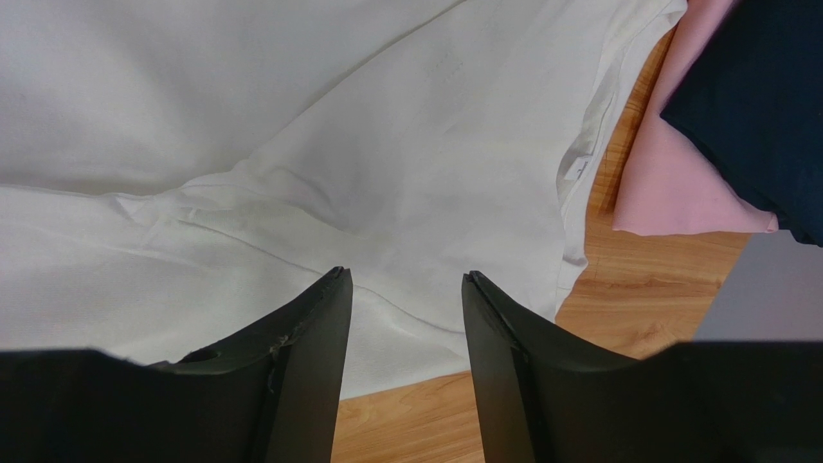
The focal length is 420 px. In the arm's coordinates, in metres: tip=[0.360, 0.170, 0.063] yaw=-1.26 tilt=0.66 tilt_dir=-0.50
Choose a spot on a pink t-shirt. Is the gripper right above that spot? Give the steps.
Pink t-shirt: at (667, 164)
Going straight down, the gripper lands at: (354, 229)
Gap right in the picture ≈ 0.190 m
Gap up in the picture ≈ 0.007 m
Picture right, in the arm's axes = (cos(yaw), sin(yaw)) = (cos(-1.26), sin(-1.26)) = (0.306, -0.952)
Picture up, in the arm's axes = (-sin(yaw), cos(yaw)) = (0.952, 0.306)
Move = gap right × picture right + gap up × picture up = 0.190 × (0.306, -0.952) + 0.007 × (0.952, 0.306) = (0.065, -0.179) m
Target = tip + move = (0.360, 0.170) + (0.065, -0.179) = (0.425, -0.009) m
Distance to move = √(0.065² + (-0.179)²) = 0.190 m
Lined up (within 0.02 m)? 0.190 ≥ 0.02, so no
